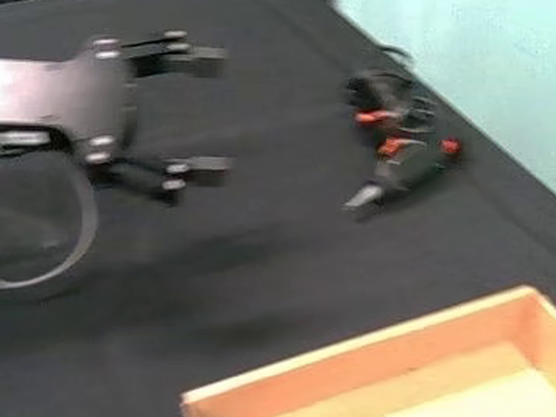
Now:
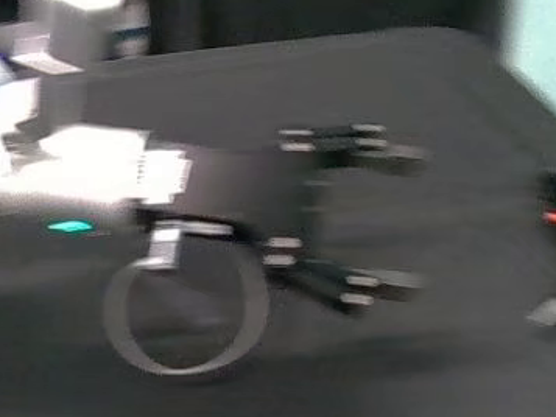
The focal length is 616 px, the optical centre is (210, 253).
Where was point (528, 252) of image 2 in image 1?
[341, 152]
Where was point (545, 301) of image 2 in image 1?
[359, 190]
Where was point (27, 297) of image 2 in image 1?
out of view
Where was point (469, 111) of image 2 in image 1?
[287, 39]
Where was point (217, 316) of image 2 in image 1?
[59, 239]
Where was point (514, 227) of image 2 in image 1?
[329, 133]
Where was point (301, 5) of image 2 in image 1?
out of view
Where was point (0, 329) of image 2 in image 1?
out of view
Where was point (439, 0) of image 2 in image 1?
out of view
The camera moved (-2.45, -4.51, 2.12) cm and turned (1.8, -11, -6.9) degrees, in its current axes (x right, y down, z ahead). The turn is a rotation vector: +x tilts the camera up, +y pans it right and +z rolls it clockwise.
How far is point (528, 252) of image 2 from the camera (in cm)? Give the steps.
Same point in image 1: (341, 152)
Lens distortion: small
With the camera's turn undone = (341, 152) rotated by (-1.8, 11, 6.9) degrees = (481, 191)
Shift in y = 191 - 252 = -61 px
Pixels from centre = 191 - 253 = -62 px
Depth = (focal length × move down - pixels from centre × move ahead) / shift = (616 × (-4.51) - (-62) × 2.12) / (-61) = (-2778.16 - (-131.44)) / (-61) = -2646.72 / (-61) = 43.4 cm
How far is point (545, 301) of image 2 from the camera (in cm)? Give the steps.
Same point in image 1: (359, 190)
Lens distortion: small
With the camera's turn undone = (359, 190) rotated by (-1.8, 11, 6.9) degrees = (497, 233)
Shift in y = 233 - 301 = -68 px
Pixels from centre = 233 - 253 = -20 px
Depth = (focal length × move down - pixels from centre × move ahead) / shift = (616 × (-4.51) - (-20) × 2.12) / (-68) = (-2778.16 - (-42.4)) / (-68) = -2735.76 / (-68) = 40.2 cm
